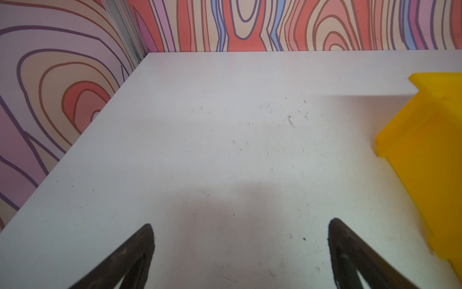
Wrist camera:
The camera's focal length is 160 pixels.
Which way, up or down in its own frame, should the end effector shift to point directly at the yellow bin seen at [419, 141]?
Up
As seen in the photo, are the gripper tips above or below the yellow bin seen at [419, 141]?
Below
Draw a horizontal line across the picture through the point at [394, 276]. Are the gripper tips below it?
No
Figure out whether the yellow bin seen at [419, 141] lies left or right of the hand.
Right
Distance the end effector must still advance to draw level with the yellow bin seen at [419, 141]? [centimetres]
Roughly 6.8 cm
